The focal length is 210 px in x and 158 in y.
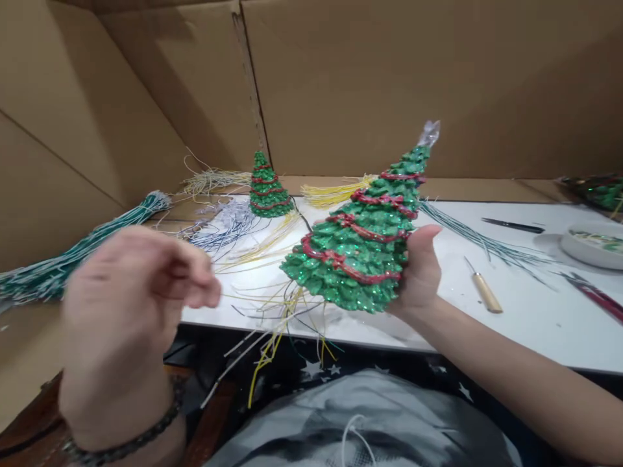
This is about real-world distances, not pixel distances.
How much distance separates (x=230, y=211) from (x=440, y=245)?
0.442m

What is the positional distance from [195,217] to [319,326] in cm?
40.1

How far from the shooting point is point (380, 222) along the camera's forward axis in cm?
15.5

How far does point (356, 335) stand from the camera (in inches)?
9.53

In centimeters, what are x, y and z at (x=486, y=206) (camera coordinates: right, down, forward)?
(40.8, -8.4, 49.8)

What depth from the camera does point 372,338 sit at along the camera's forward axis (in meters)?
0.239

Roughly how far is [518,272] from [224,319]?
0.434 m

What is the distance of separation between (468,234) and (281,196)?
37.8cm

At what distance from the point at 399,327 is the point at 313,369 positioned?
0.610 ft

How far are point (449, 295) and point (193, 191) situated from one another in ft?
2.150

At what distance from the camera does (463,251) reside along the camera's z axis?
0.364 metres

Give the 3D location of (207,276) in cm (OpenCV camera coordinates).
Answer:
(-6.5, 3.6, 12.5)

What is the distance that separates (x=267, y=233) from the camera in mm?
407

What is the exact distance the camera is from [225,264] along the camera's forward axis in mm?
334

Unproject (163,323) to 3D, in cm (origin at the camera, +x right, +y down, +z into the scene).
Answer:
(-10.4, 8.3, 14.0)

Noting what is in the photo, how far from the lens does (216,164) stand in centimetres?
65.3

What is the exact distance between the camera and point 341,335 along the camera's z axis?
0.244 metres

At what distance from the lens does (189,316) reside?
25.8cm
